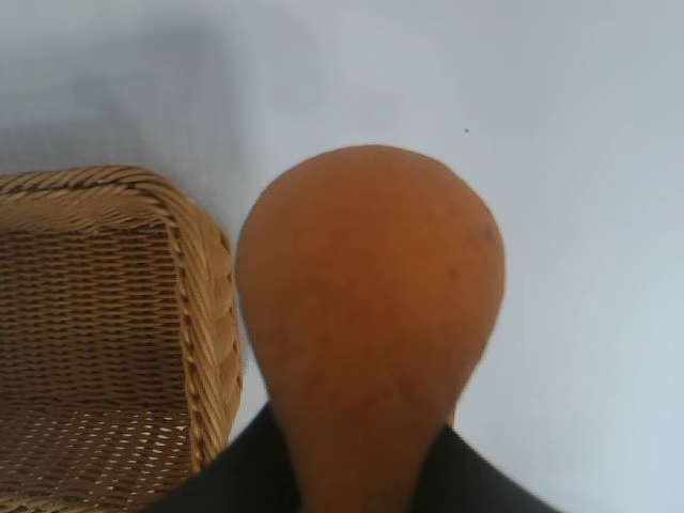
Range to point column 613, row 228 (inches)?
12.0 inches
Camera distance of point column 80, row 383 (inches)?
14.6 inches
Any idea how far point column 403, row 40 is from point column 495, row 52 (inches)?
2.1 inches
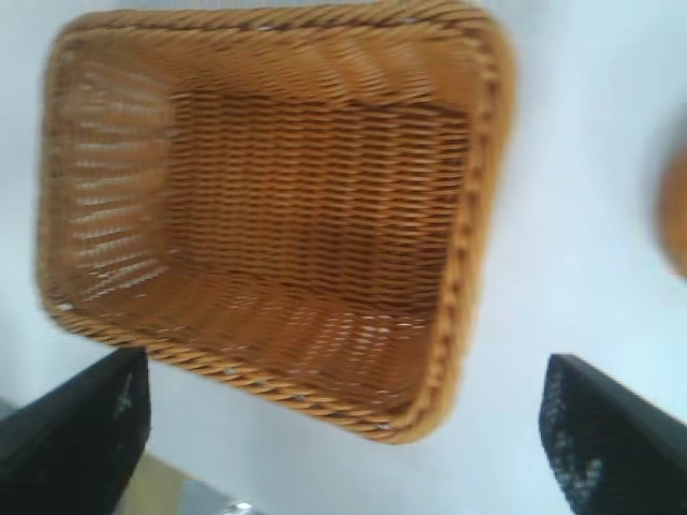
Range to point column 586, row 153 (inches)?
11.2 inches
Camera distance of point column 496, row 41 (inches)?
8.1 inches
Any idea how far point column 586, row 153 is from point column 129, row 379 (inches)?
9.9 inches
